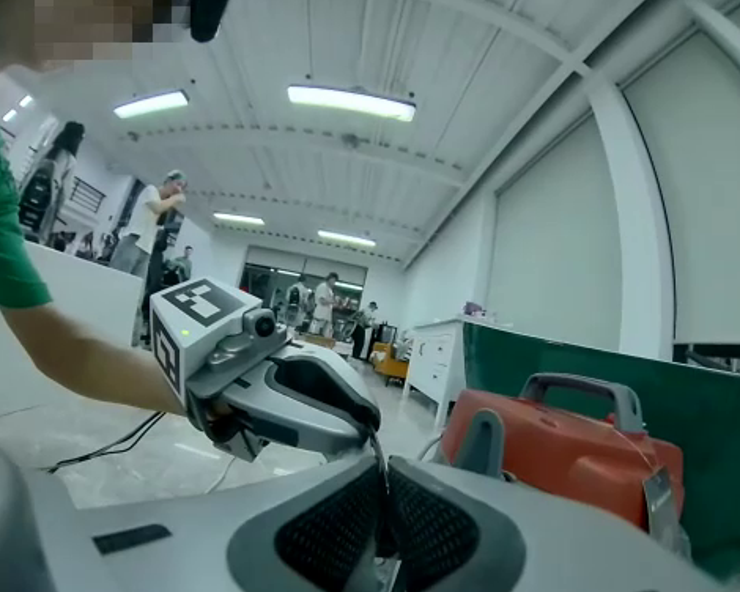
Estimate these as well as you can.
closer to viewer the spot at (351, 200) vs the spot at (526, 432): The spot at (526, 432).
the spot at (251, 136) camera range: 285 centimetres.
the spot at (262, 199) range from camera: 473 centimetres.
